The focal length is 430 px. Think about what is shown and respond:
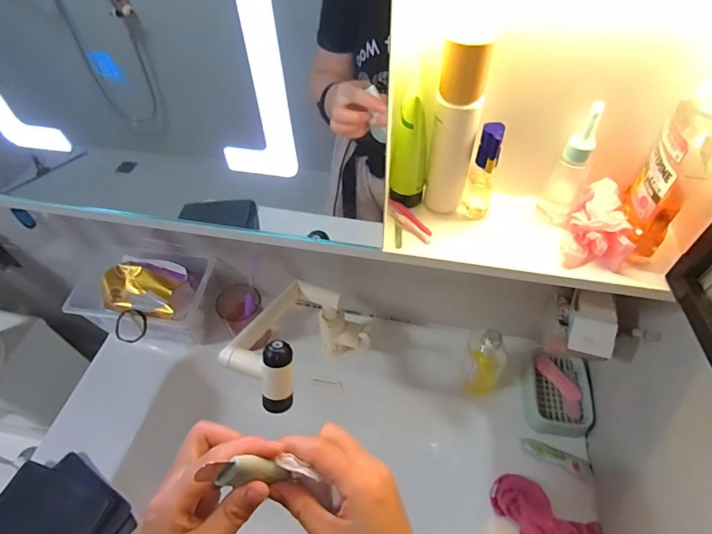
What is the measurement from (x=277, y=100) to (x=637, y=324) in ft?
1.69

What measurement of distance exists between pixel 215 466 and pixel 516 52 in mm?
441

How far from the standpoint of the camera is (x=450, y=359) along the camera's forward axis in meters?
0.72

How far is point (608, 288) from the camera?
1.331ft

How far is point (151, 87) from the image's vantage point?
223.3 centimetres

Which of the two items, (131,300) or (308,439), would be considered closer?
(308,439)

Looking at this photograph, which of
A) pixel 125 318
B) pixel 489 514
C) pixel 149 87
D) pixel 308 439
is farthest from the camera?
pixel 149 87

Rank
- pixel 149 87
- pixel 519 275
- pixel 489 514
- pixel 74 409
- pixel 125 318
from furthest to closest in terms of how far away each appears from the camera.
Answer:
pixel 149 87 → pixel 74 409 → pixel 125 318 → pixel 489 514 → pixel 519 275

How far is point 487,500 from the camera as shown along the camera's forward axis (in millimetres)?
603

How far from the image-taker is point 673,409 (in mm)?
461

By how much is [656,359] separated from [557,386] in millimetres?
194

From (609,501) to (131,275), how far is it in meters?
0.76

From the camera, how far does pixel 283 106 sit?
328 mm

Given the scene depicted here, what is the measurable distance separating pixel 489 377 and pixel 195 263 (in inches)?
20.76

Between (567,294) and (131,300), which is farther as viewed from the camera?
(131,300)

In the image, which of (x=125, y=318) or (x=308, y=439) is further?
(x=125, y=318)

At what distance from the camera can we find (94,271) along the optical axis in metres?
0.73

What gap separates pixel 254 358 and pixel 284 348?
57mm

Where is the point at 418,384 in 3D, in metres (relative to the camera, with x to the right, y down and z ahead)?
(0.107, 0.202, 0.740)

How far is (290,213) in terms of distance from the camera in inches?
37.24

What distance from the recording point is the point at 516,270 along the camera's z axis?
41.9 centimetres

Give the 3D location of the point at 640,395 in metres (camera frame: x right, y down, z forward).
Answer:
(0.350, 0.158, 0.530)

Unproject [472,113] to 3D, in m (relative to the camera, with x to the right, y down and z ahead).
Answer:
(0.099, -0.131, 0.368)
